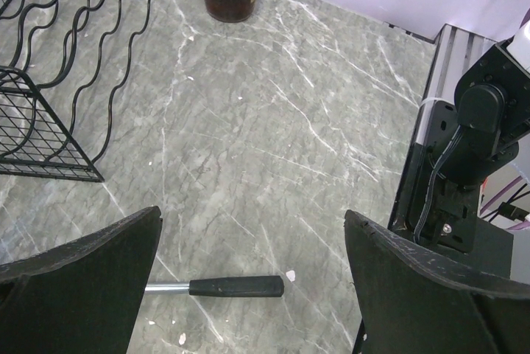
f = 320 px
Question: Please say if the rack at (12, 138) is on the left or right of the tool.
Answer: I'm going with left.

Question: How much more forward travel do the fingers need to be level with the rack at (12, 138)?
Answer: Around 15.5 centimeters forward.

